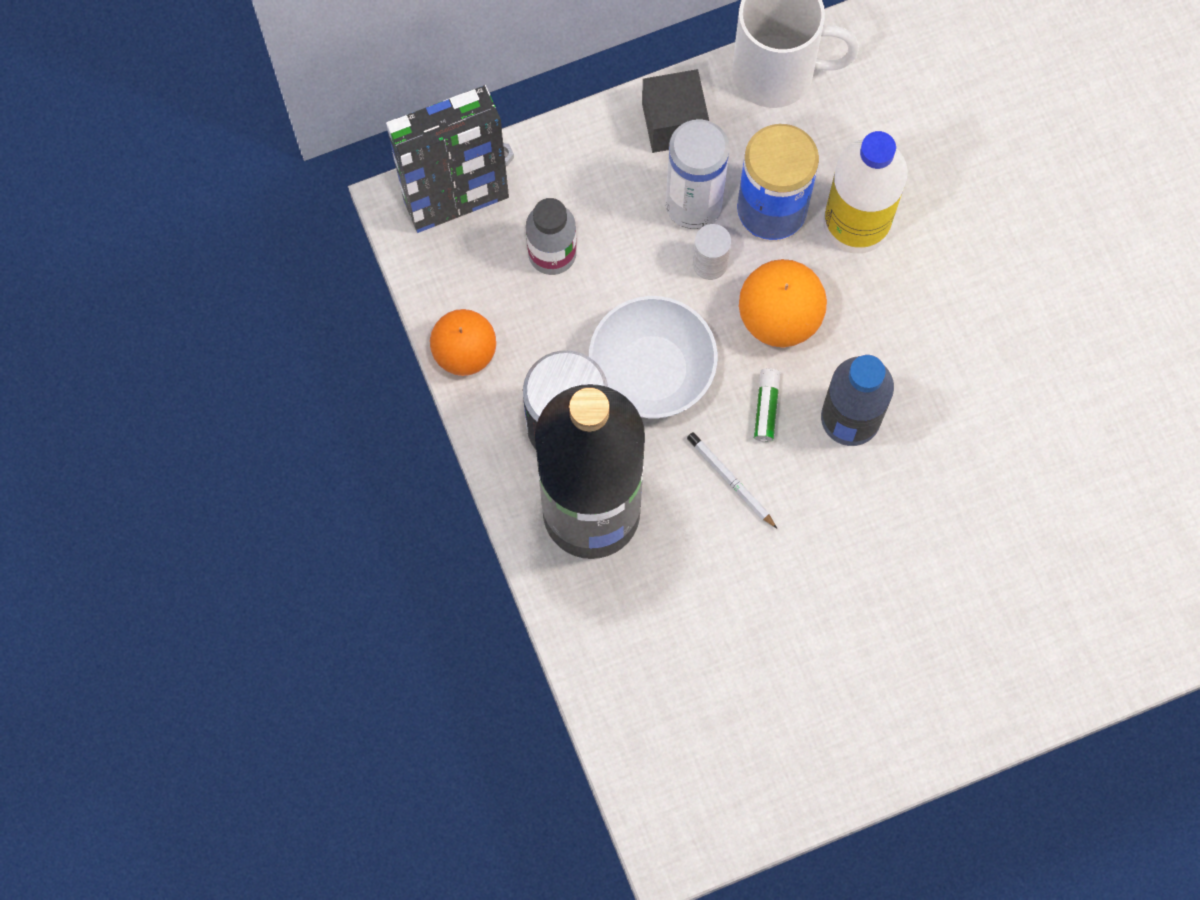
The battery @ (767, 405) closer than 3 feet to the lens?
no
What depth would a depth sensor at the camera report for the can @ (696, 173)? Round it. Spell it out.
six feet
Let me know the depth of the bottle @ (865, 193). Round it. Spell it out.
six feet
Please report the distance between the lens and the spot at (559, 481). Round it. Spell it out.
six feet
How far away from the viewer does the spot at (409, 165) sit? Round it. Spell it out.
six feet
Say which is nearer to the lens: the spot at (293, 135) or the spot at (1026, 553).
the spot at (1026, 553)
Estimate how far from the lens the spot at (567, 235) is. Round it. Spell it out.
six feet
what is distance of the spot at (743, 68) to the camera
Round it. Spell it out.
seven feet
